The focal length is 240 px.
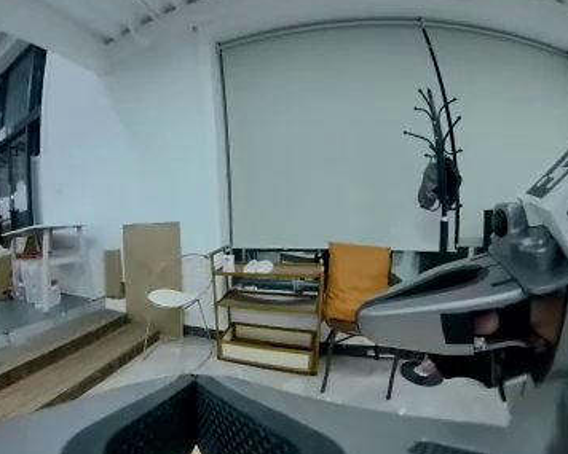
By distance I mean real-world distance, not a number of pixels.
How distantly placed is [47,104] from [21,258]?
2098 millimetres

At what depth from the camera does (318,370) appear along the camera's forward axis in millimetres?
1505

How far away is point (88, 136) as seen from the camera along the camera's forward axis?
190.8 centimetres

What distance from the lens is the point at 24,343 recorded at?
0.871 meters

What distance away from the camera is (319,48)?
1.909m

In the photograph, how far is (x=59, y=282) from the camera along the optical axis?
1.756 meters

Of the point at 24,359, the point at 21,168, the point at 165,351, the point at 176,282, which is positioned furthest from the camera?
the point at 21,168

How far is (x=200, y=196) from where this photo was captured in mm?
1812

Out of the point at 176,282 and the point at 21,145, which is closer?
the point at 176,282

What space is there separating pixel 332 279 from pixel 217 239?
2.868 ft

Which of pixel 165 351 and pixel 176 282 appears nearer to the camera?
pixel 165 351

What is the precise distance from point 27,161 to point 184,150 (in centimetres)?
310.0

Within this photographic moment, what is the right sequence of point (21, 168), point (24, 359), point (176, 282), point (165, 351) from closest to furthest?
point (24, 359), point (165, 351), point (176, 282), point (21, 168)

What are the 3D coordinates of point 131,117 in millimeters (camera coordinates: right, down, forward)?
(-1313, -1084, 1857)

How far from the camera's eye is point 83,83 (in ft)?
6.270

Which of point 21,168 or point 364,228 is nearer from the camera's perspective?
point 364,228

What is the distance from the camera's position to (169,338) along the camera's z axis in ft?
5.620

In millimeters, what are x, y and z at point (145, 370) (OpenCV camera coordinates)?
(-856, 962, 1234)

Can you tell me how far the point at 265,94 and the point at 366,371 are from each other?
2203 mm

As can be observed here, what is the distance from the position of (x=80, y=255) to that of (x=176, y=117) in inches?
59.58

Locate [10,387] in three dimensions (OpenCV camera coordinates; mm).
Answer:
(-1418, 885, 560)

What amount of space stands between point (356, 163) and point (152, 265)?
1834 millimetres

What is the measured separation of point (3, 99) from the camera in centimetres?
249.0
